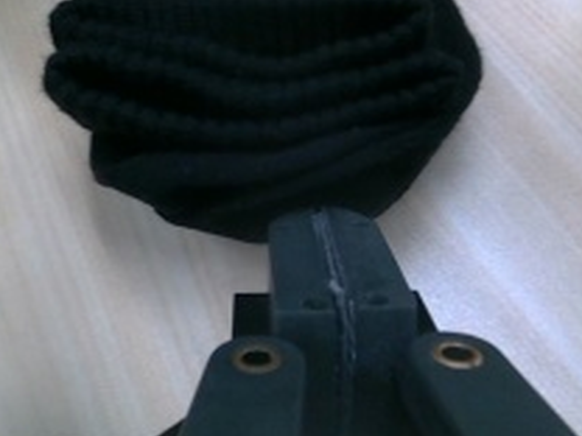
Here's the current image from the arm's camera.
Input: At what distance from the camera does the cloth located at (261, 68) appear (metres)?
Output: Around 0.128 m.
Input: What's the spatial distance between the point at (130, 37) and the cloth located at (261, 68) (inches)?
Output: Just about 1.1 in.
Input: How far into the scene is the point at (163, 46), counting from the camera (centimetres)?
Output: Roughly 12.5 cm.
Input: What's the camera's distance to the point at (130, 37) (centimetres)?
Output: I'd estimate 11.9 cm.
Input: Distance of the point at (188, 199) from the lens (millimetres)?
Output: Looks like 110 mm.
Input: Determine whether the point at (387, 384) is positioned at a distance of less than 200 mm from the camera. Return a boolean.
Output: true
